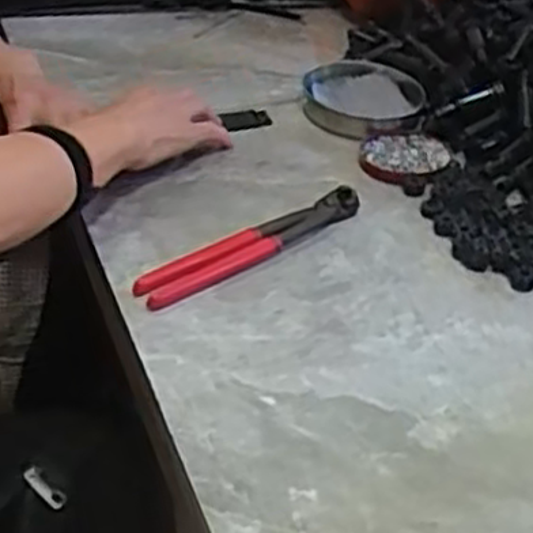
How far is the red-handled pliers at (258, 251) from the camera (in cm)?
70.7
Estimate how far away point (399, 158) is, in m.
0.825
